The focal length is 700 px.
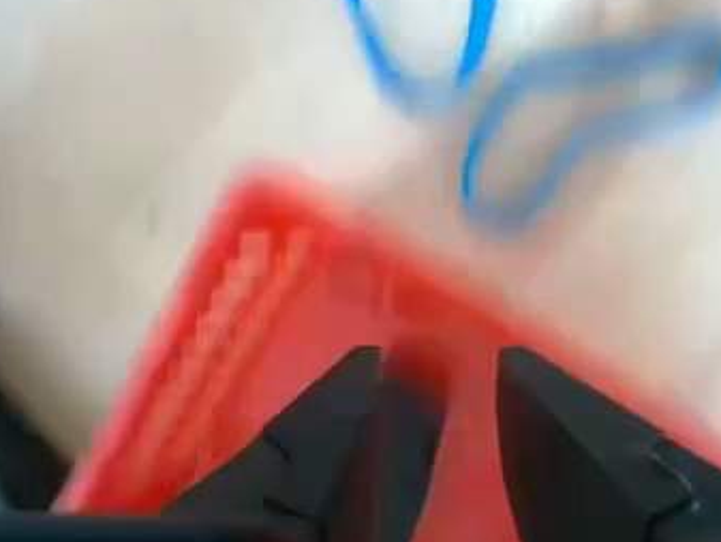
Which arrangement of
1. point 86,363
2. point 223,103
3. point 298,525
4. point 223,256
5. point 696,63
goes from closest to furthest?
point 298,525
point 223,256
point 696,63
point 223,103
point 86,363

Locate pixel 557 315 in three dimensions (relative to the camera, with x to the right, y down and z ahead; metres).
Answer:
(0.054, 0.012, 0.189)

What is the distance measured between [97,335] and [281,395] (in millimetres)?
60

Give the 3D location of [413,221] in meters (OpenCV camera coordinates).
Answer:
(0.015, -0.014, 0.191)

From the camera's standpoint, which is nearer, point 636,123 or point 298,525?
point 298,525

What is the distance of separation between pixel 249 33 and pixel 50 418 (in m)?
0.134

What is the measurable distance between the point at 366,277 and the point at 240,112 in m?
0.058

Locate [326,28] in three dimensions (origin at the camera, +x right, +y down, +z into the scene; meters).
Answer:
(-0.009, -0.065, 0.186)

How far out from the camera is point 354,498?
0.237ft

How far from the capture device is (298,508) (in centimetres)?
5.9

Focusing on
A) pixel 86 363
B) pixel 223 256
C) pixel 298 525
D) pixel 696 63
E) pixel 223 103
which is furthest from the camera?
pixel 86 363

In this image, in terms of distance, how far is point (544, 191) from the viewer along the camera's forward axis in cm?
18.4

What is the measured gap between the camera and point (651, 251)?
0.596 ft

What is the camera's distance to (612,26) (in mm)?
174

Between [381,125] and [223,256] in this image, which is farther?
[381,125]

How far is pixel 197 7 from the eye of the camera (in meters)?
0.191

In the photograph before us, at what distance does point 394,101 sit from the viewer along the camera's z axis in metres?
0.186

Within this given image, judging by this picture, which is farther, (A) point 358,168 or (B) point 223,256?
(A) point 358,168

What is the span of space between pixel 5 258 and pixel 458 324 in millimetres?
139

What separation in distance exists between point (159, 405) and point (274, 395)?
46 mm

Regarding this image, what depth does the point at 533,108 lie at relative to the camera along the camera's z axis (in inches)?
7.11

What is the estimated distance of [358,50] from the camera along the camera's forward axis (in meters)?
0.186

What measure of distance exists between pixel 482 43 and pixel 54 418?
0.172 m
